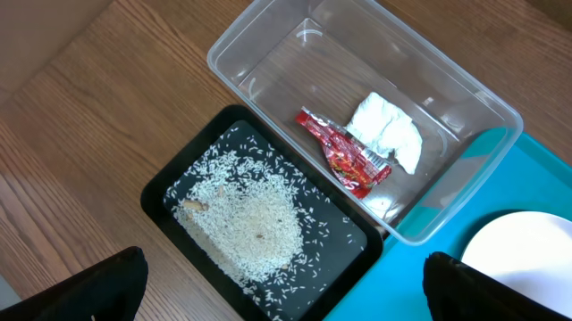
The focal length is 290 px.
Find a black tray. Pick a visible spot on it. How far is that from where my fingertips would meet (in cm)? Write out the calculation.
Where the fingertips would meet: pixel (284, 264), depth: about 9.5 cm
Black tray: pixel (346, 261), depth: about 38.3 cm
Ahead = object depth - fingertip depth = 38.3 - 9.5 = 28.8 cm
Right of the fingertips: about 7.9 cm
Down from the fingertips: about 9.9 cm
Total distance = sqrt(ahead^2 + right^2 + down^2) = sqrt(28.8^2 + 7.9^2 + 9.9^2) = 31.5 cm
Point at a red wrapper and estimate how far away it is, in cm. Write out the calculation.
Position in the image: (360, 168)
Edges: (298, 114), (377, 184)
Size in pixels = sqrt((377 - 298)^2 + (184 - 114)^2) = 106 px
Physical size: about 13.2 cm
Distance = focal length * physical size / size in pixels = 290 * 13.2 / 106 = 36.1 cm
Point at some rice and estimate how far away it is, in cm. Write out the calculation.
Position in the image: (245, 231)
Edges: (194, 164), (290, 260)
Size in pixels = sqrt((290 - 194)^2 + (260 - 164)^2) = 136 px
Physical size: about 18.9 cm
Distance = focal length * physical size / size in pixels = 290 * 18.9 / 136 = 40.3 cm
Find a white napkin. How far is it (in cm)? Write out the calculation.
Position in the image: (382, 127)
Edges: (357, 110), (420, 151)
Size in pixels = sqrt((420 - 357)^2 + (151 - 110)^2) = 75 px
Physical size: about 9.8 cm
Distance = focal length * physical size / size in pixels = 290 * 9.8 / 75 = 37.9 cm
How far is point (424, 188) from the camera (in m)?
0.39
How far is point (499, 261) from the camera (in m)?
0.37
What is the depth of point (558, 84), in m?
0.41
